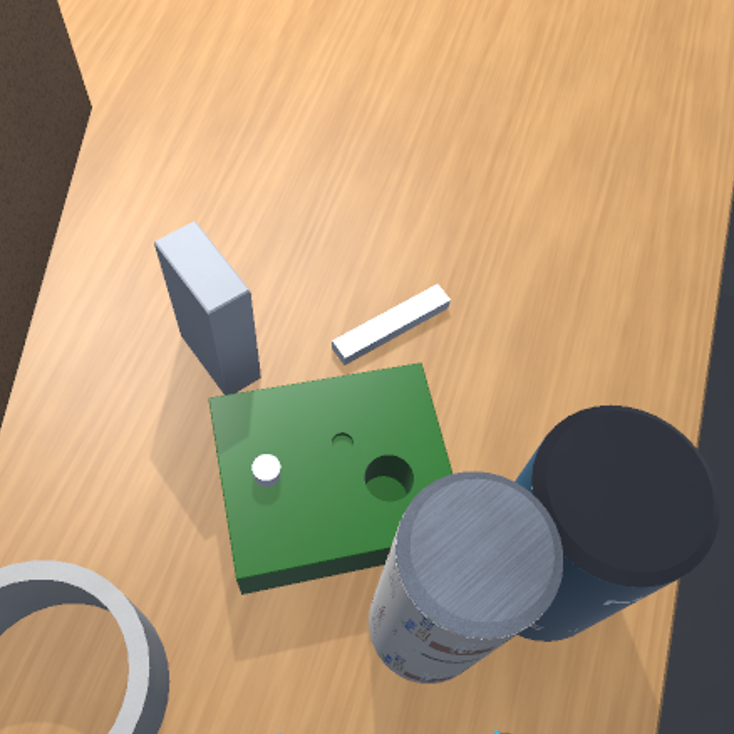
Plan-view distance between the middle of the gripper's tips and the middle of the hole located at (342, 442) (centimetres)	14 centimeters
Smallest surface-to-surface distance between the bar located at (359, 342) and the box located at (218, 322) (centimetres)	4 centimeters
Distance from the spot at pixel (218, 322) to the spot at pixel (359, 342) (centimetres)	9 centimeters
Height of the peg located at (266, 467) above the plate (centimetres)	1 centimeter
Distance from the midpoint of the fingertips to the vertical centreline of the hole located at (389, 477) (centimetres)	12 centimeters
